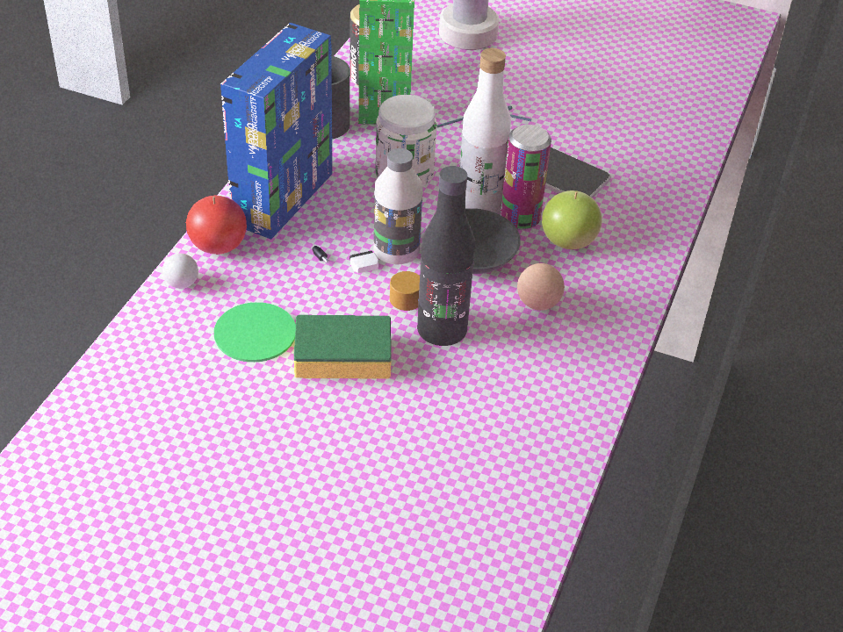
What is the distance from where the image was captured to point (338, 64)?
70.11 inches

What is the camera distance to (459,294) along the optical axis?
145.8cm

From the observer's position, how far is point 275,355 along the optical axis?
58.39 inches

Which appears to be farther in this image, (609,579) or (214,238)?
(609,579)

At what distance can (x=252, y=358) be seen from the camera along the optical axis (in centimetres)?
147.8

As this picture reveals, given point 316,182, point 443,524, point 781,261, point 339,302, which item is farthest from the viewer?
point 781,261

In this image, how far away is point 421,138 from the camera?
5.437ft

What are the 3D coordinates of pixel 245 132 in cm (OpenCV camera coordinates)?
(-21.0, -21.9, 153.3)

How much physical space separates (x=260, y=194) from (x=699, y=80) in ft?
2.421

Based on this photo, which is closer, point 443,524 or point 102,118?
point 443,524

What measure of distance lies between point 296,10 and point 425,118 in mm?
2033

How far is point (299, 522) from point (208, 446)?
14.3 cm

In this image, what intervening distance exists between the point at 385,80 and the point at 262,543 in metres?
0.736

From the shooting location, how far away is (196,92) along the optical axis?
326.7 centimetres

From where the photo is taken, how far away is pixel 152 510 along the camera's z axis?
1323 millimetres

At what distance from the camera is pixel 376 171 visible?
1725mm

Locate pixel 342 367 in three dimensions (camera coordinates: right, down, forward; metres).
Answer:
(-0.089, 0.058, 1.451)
